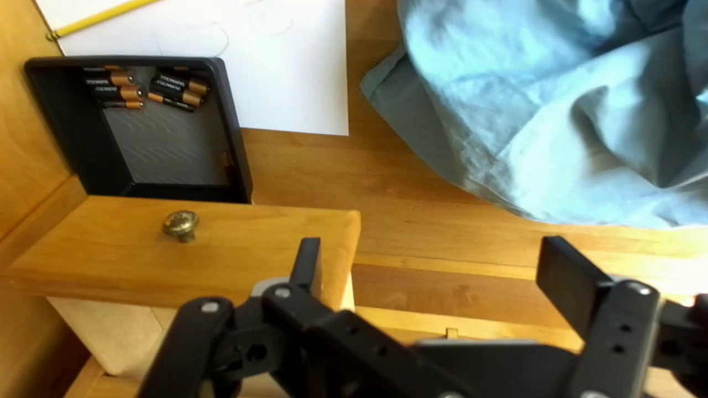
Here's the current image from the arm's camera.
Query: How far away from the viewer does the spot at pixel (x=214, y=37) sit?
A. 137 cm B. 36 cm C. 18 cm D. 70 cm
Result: B
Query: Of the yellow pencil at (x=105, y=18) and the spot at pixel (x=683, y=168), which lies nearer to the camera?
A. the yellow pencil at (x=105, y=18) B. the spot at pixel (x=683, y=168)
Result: B
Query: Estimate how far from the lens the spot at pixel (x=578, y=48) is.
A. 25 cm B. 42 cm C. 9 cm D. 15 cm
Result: A
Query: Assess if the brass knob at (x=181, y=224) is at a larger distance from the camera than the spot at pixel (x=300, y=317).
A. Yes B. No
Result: A
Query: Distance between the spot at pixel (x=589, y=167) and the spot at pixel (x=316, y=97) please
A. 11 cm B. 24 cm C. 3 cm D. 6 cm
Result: B
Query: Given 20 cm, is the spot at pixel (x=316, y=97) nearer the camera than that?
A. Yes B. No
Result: B
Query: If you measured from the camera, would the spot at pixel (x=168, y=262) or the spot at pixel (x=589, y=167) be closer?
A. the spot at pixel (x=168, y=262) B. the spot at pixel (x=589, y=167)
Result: A
